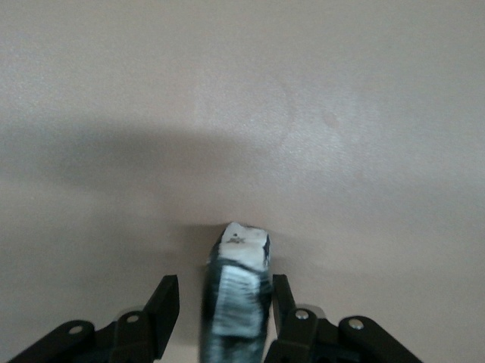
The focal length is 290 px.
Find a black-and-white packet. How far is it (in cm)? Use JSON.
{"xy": [239, 295], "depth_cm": 11.6}
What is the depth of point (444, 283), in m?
0.183
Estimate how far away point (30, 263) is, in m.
0.162
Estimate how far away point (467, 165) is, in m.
0.175
